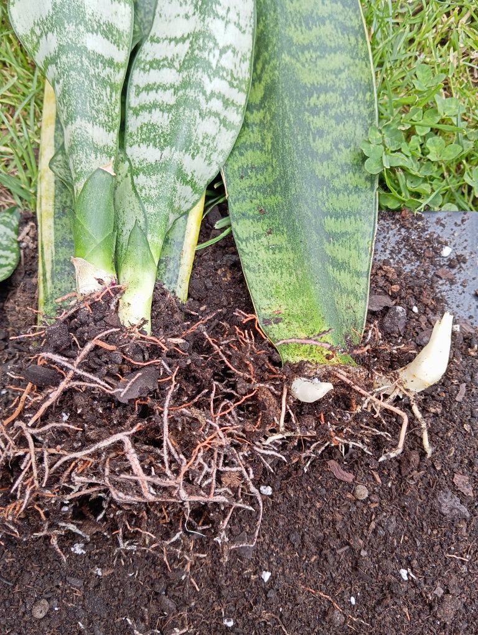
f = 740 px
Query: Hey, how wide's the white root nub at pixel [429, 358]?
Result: Best guess: 1.3 cm.
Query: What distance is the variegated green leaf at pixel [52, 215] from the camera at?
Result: Looks like 34.5 cm.
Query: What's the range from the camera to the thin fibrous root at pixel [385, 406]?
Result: 32.5 cm, roughly.
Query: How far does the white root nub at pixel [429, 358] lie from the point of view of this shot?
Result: It's about 31.3 cm away.
